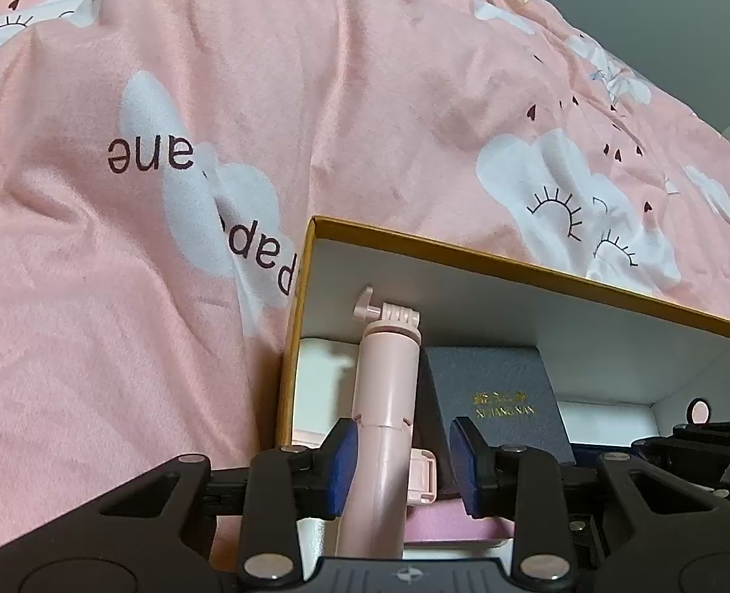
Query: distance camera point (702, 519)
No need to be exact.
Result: 2 in
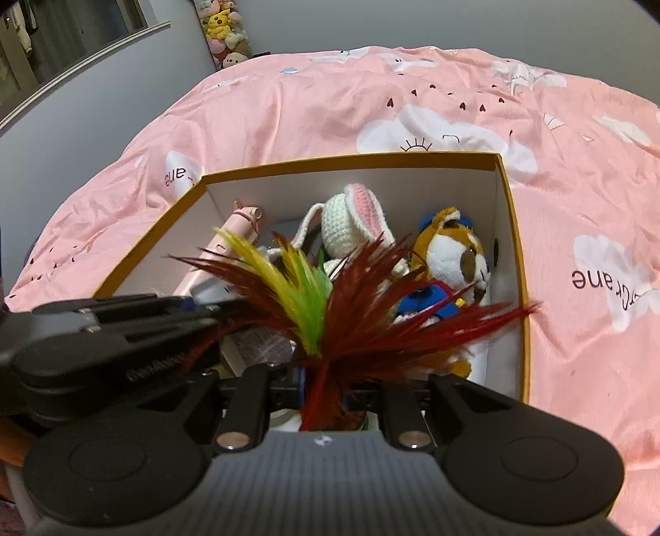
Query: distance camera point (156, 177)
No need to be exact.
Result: 15 in
